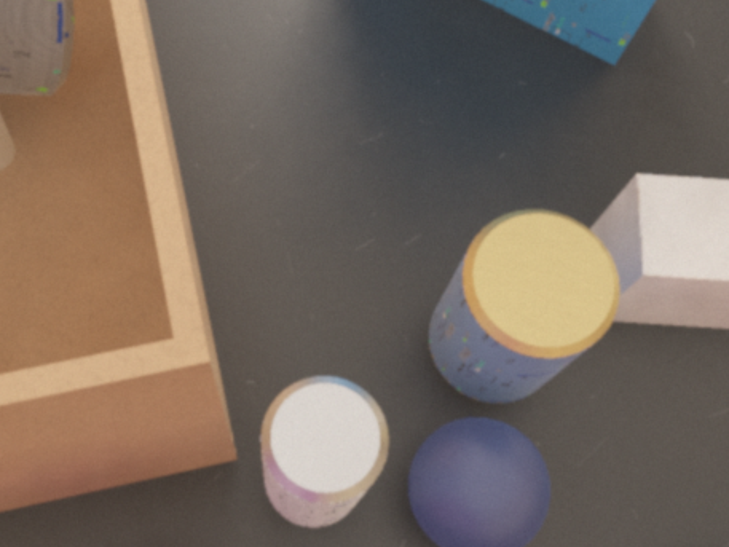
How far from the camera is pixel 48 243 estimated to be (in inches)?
20.90

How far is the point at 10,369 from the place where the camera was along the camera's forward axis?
50.4cm

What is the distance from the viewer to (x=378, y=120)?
0.581 meters

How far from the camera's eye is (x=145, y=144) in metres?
0.320

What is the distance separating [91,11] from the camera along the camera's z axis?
58.6 cm

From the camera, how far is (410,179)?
0.569 meters

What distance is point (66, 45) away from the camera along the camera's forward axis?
48.5 cm

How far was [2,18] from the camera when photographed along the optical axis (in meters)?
0.463

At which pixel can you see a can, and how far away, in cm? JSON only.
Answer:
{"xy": [321, 448], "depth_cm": 37.5}
